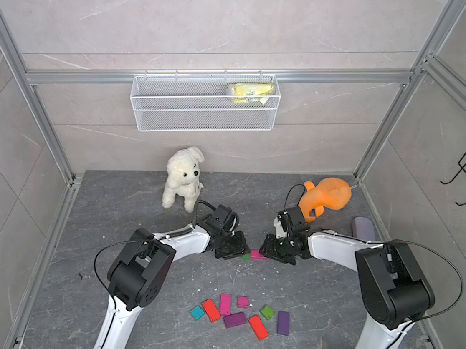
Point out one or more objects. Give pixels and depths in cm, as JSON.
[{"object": "purple block", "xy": [283, 320], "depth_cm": 87.0}, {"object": "red block", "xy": [214, 314], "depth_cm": 87.1}, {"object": "purple glasses case", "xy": [363, 228], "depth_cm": 103.5}, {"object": "yellow packet in basket", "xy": [261, 93], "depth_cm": 86.1}, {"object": "upright magenta block", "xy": [225, 299], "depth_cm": 88.8}, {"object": "white wire mesh basket", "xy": [225, 102], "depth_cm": 91.0}]
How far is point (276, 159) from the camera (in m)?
1.207
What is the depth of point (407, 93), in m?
0.964
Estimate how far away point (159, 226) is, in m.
1.077
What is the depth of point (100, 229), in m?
1.068
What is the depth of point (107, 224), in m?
1.083
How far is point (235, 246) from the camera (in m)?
0.906
